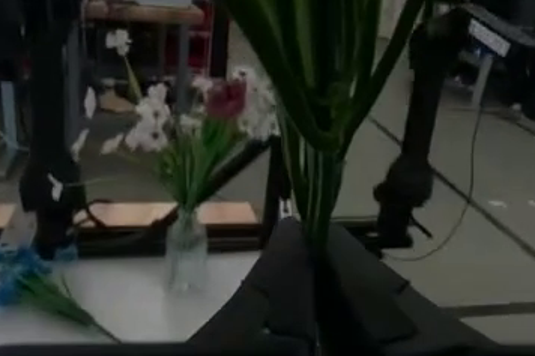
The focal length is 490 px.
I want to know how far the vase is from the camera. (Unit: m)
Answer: 0.726
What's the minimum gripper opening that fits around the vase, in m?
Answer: 0.061
